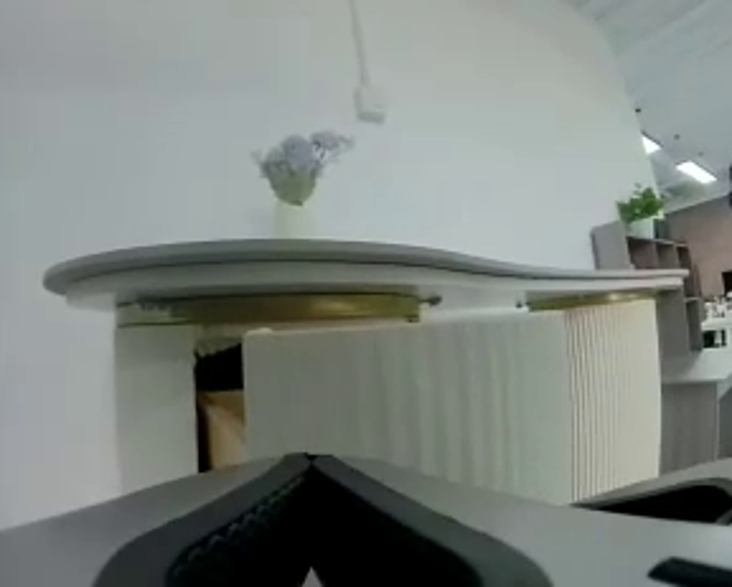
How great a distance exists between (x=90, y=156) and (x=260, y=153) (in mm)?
402

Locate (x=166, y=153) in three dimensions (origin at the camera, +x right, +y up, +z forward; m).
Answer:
(-0.452, 0.320, 0.764)

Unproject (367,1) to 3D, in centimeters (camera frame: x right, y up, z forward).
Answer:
(3.2, 102.2, 113.4)

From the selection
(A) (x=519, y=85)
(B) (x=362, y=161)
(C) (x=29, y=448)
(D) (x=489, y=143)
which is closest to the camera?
(C) (x=29, y=448)

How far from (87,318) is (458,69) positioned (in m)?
1.417

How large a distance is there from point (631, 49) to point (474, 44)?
2229 millimetres

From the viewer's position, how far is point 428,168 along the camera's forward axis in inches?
44.17

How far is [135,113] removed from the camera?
2.421 feet

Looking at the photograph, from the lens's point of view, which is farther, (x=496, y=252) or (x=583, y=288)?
(x=496, y=252)

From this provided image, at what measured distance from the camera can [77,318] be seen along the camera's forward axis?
0.642m

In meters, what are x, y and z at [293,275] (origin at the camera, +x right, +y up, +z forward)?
(-0.052, 0.013, 0.274)

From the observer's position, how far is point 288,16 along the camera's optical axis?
973mm

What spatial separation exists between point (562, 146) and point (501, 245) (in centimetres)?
69.5

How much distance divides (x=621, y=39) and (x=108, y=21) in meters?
3.357

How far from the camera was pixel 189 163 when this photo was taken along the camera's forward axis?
78.7cm

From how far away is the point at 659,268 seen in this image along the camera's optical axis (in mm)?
1604

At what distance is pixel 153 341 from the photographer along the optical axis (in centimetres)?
32.5

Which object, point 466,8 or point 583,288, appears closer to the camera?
point 583,288

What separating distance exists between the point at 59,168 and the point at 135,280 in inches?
26.70

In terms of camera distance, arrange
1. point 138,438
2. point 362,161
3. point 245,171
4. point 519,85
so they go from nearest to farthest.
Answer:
point 138,438, point 245,171, point 362,161, point 519,85

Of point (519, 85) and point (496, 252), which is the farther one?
point (519, 85)

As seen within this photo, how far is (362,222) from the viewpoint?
98.5 cm

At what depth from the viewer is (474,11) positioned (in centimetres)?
141.9
